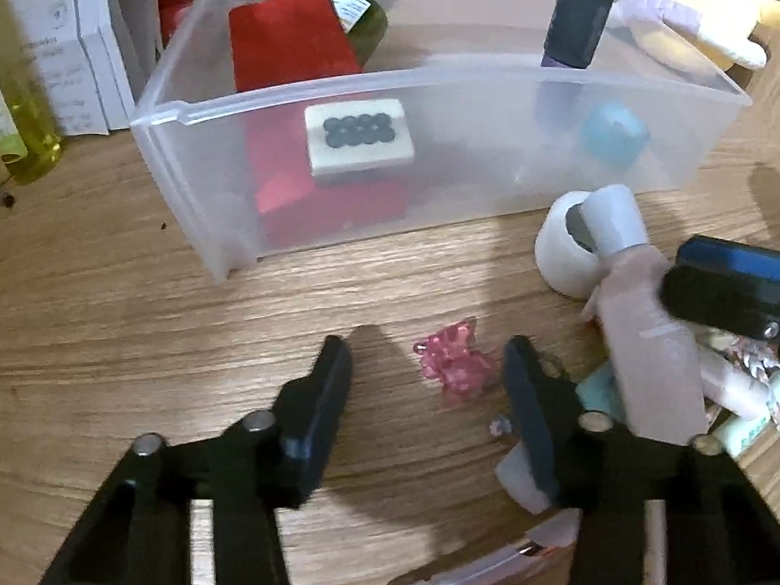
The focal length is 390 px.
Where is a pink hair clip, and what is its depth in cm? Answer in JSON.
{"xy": [455, 359], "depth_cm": 13.2}
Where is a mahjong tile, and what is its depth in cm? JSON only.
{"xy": [359, 141], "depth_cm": 11.0}
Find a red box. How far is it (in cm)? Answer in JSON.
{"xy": [288, 38], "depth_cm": 15.6}
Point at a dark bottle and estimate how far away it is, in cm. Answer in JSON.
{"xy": [577, 19], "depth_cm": 14.9}
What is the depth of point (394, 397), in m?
0.122
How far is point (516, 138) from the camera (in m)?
0.130
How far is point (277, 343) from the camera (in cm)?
12.8
